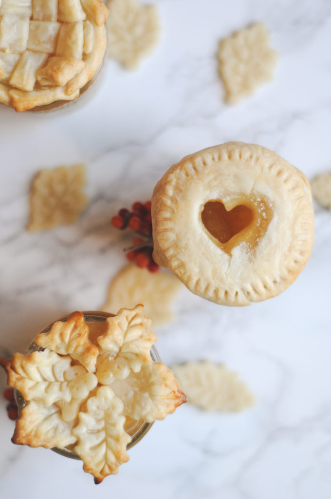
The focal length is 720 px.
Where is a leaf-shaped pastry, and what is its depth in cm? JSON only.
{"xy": [102, 435], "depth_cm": 40.0}
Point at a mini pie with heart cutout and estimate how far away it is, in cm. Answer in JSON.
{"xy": [233, 222], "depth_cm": 42.2}
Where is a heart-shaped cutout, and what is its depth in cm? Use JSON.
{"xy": [236, 222], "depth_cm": 42.1}
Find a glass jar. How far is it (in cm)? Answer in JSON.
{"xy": [130, 422], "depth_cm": 41.7}
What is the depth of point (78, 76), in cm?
41.5
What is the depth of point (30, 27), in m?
0.42
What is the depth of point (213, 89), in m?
0.47
